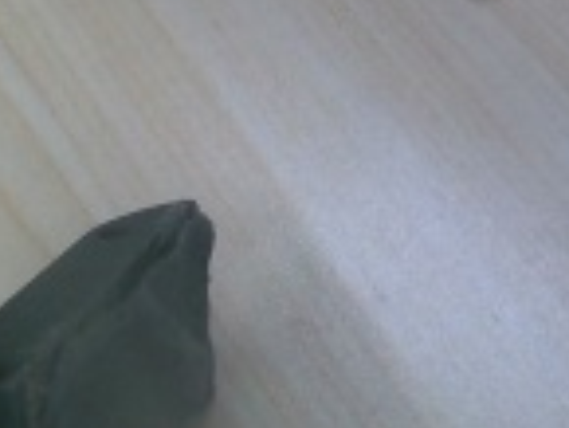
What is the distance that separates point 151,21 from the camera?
13.5 centimetres

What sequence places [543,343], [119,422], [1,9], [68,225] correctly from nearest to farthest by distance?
[119,422]
[543,343]
[68,225]
[1,9]

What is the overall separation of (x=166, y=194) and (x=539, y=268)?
5.0 cm

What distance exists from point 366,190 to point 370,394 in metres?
0.028

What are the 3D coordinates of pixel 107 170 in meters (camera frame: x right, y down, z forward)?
(-0.023, -0.006, 0.124)

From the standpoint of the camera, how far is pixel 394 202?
0.368 feet

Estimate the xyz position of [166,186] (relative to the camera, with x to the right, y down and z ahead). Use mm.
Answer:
(-15, -4, 120)

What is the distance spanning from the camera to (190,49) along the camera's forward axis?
0.131 metres

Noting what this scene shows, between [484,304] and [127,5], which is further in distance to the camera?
[127,5]

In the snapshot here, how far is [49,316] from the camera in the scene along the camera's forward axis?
6.6 centimetres

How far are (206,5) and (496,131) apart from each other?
5.0cm

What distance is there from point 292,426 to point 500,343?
0.026 meters

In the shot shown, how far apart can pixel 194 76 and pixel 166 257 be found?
0.056 m

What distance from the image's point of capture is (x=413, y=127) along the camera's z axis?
0.384ft

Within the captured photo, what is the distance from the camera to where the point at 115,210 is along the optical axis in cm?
12.0

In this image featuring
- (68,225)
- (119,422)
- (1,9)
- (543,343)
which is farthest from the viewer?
(1,9)

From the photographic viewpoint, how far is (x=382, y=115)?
0.119 meters

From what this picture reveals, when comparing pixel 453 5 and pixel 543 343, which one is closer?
pixel 543 343

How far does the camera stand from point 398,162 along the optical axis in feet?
0.377

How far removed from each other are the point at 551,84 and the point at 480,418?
4.8 centimetres

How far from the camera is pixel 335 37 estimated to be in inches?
5.00

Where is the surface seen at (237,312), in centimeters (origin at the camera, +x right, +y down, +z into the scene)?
(-0.5, 1.2, 11.0)

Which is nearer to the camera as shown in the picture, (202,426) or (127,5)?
(202,426)
